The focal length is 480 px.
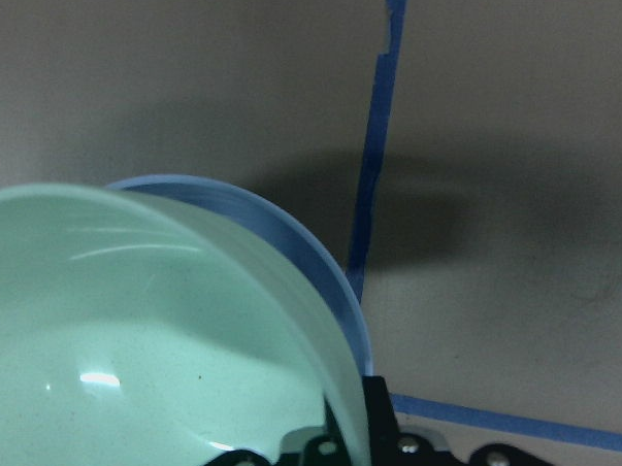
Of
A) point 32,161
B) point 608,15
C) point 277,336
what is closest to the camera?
point 277,336

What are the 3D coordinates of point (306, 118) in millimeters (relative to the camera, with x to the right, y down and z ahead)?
(-2, -57, 239)

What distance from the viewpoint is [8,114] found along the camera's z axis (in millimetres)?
256

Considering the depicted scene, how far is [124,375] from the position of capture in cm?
18.7

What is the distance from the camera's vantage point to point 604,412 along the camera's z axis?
0.24 meters

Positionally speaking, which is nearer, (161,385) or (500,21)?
(161,385)

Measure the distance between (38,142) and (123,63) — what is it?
6.4 centimetres

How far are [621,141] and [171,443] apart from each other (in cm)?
24.1

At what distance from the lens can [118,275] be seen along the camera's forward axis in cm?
17.7

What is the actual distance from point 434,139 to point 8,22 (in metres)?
0.23

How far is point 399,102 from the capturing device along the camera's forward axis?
0.765ft

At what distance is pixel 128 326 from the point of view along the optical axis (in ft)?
0.60

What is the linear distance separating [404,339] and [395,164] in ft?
0.30

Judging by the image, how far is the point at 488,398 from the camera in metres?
0.25

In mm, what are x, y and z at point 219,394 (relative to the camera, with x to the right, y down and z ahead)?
(-36, 63, 187)

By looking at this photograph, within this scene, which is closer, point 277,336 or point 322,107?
point 277,336

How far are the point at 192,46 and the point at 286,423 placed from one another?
0.600 ft

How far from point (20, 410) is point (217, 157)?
0.14m

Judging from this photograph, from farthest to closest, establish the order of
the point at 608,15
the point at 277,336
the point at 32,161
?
1. the point at 32,161
2. the point at 608,15
3. the point at 277,336

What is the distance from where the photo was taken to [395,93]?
9.17 inches

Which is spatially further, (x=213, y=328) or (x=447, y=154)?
(x=447, y=154)

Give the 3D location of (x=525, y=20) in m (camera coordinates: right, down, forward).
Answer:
(0.100, -0.099, 0.222)

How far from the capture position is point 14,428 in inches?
6.82
